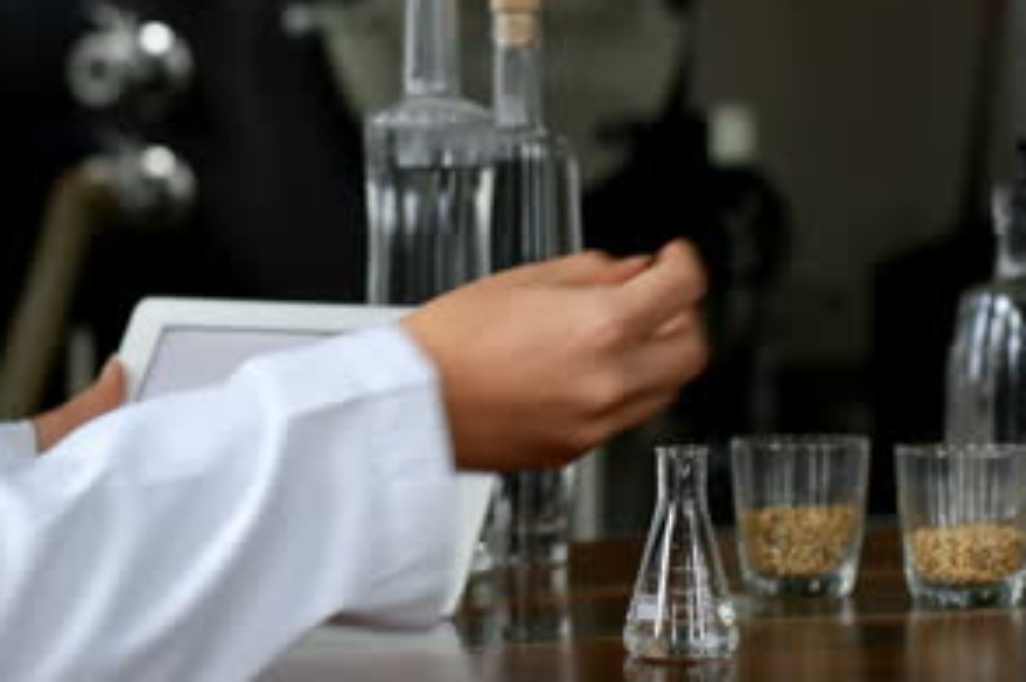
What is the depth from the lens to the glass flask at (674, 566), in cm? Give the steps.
Opposite edges: (682, 443), (680, 663)
True size across the line of sight: about 9.7 cm
Size in the image = sqrt((682 - 680)^2 + (663 - 443)^2) = 220 px
Focal length: about 3850 px
Distance from the camera = focal length * true size / size in the image = 3850 * 9.7 / 220 = 169.8 cm
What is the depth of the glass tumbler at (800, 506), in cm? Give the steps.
Opposite edges: (800, 435), (800, 596)
True size across the line of sight: about 7.9 cm
Size in the image = 596 - 435 = 161 px
Distance from the camera = focal length * true size / size in the image = 3850 * 7.9 / 161 = 188.9 cm
